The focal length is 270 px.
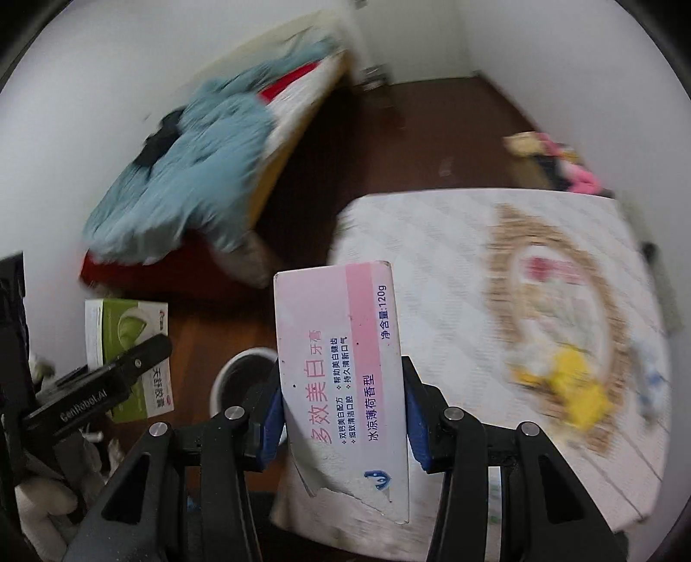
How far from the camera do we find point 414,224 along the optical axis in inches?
16.22

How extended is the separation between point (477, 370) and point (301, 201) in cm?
120.4

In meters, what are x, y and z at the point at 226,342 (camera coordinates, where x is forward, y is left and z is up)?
(1.005, 0.479, -0.199)

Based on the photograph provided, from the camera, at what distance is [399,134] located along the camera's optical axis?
4.458 feet

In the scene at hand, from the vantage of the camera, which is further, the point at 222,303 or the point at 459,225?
the point at 222,303

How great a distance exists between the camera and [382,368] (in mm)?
89

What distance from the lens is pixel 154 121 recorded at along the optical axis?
1.552 meters

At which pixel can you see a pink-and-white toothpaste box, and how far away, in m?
(341,368), 0.090 m

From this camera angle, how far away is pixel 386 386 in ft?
0.287

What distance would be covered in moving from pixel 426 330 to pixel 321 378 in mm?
260

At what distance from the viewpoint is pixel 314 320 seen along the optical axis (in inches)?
3.74

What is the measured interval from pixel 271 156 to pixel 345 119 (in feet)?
4.133

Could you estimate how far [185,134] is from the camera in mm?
1091

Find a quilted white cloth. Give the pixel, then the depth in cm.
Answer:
(432, 242), 38.4 cm

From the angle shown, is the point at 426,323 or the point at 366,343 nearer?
the point at 366,343

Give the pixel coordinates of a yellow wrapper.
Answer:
(575,385)

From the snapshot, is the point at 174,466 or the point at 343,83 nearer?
the point at 174,466

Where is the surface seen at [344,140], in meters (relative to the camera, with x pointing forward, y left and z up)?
(1.492, -0.006, 0.966)

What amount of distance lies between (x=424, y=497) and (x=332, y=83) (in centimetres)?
189.8

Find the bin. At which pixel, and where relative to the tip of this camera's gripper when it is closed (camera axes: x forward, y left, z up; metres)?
[242, 376], offset (0.509, 0.265, -0.181)

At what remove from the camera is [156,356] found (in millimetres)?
150
